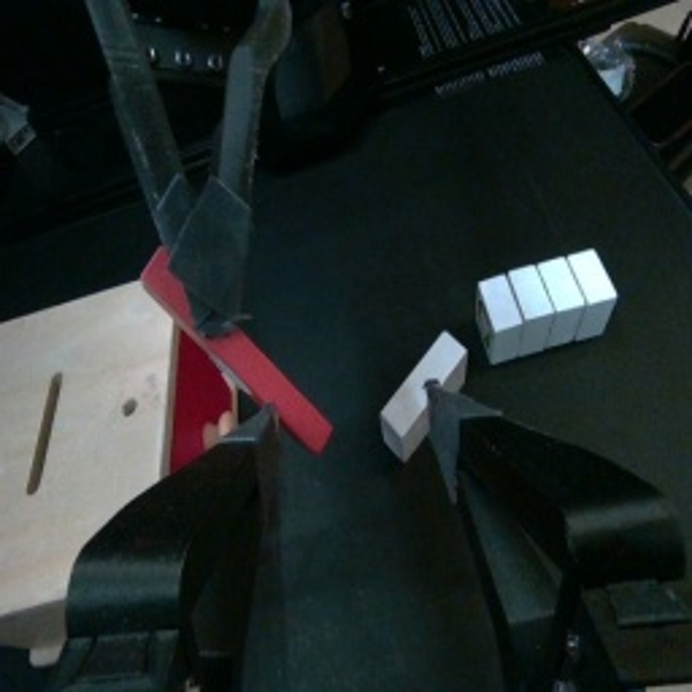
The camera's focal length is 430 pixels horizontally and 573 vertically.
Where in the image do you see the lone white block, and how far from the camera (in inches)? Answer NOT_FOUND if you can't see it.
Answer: (x=414, y=396), 12.4 inches
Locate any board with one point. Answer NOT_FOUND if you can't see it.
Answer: (x=82, y=406)
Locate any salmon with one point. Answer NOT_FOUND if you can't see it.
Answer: NOT_FOUND
